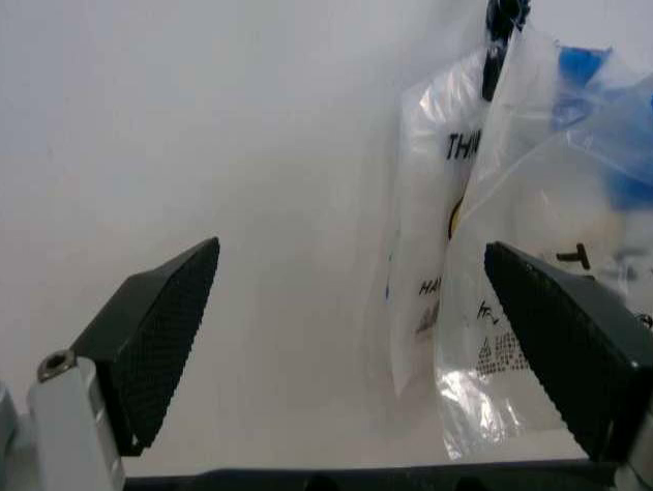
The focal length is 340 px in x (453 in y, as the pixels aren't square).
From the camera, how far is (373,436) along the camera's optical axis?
58.9 cm

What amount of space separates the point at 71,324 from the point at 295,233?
1.198 ft

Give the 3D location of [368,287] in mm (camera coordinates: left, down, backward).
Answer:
(-66, 49, -523)

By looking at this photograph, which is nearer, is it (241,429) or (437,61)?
(437,61)

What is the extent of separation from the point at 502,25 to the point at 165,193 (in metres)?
0.472

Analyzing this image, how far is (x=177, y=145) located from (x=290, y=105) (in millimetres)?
161

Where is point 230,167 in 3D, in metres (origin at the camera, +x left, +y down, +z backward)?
(0.134, -0.082, -0.472)

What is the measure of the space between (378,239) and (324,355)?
0.168 metres

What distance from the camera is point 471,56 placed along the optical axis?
42.5cm

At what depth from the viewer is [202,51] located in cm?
43.6

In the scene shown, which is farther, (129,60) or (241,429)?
(241,429)

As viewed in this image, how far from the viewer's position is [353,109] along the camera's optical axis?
0.461m

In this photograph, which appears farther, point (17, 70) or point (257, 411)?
point (257, 411)

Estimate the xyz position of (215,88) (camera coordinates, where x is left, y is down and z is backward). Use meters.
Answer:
(0.147, -0.156, -0.447)

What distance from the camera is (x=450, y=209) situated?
452 millimetres

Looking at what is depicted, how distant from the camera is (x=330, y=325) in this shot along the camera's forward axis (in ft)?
1.755

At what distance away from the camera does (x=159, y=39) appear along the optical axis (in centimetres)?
43.1

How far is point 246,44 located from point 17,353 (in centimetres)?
51.1

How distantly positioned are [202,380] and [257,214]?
0.762 ft

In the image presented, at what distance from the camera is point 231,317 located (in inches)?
20.65

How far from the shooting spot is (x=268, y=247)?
19.72 inches
